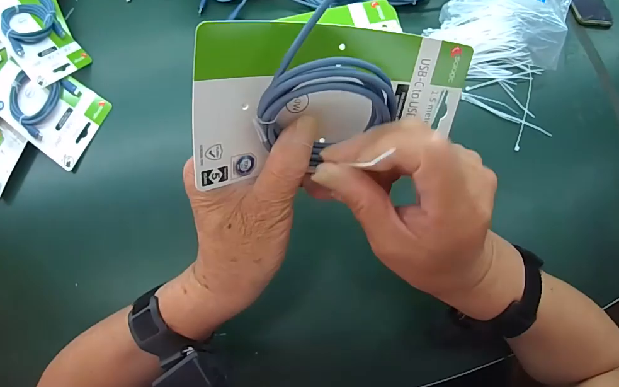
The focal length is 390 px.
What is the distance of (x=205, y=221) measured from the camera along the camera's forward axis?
9.08 inches

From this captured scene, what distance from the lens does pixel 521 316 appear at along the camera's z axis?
245mm

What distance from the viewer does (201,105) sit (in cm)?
19.6

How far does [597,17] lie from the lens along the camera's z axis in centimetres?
39.8

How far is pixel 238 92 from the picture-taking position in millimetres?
205

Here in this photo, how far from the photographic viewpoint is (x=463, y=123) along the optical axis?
1.280 feet

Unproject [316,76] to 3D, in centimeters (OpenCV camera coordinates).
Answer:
(0.4, -5.9, 18.9)

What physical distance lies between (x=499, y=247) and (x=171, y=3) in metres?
0.487

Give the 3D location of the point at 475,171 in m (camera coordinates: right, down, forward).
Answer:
(0.086, -0.010, 0.187)

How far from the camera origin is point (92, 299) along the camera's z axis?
0.372 metres

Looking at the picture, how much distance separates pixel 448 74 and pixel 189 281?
0.729 feet

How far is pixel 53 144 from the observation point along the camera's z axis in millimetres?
399

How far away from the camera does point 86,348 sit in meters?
0.260

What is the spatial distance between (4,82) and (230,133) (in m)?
0.406

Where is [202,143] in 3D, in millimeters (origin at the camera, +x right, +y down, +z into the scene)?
(-59, -27, 208)
